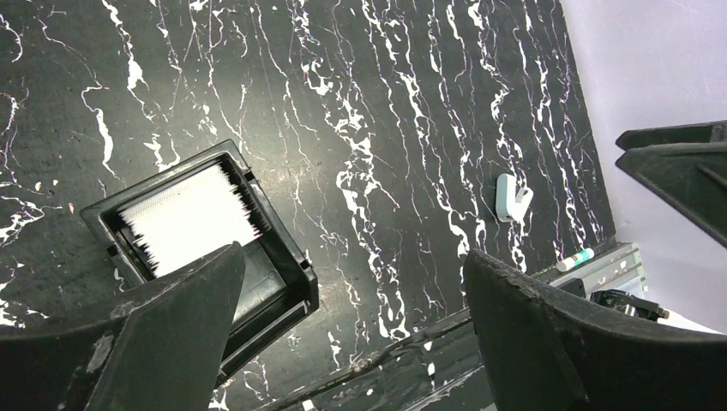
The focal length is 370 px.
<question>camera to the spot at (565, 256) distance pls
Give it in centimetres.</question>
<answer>61 centimetres</answer>
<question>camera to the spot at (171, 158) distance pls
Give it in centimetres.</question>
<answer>35 centimetres</answer>
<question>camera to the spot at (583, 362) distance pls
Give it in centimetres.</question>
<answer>7 centimetres</answer>
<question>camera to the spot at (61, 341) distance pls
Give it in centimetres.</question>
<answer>6 centimetres</answer>
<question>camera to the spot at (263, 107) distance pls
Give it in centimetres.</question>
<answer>40 centimetres</answer>
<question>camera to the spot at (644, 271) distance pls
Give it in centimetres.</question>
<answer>71 centimetres</answer>
